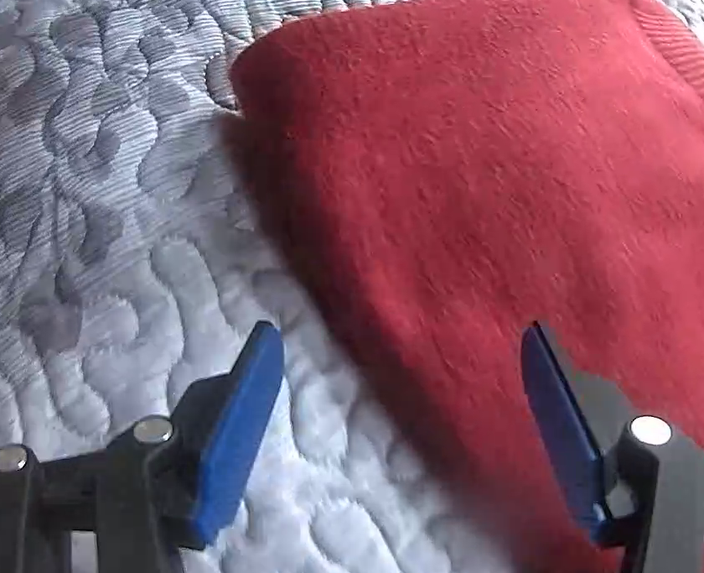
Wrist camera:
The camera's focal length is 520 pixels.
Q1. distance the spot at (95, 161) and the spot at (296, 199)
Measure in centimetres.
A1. ~6.8 cm.

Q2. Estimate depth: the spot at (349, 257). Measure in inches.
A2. ~6.1 in.

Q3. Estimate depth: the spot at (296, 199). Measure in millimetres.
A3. ~160 mm.

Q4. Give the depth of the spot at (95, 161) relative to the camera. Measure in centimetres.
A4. ~14.8 cm.

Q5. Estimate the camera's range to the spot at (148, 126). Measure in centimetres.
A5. ~15.7 cm.

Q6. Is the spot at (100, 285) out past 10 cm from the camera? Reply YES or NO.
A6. YES.

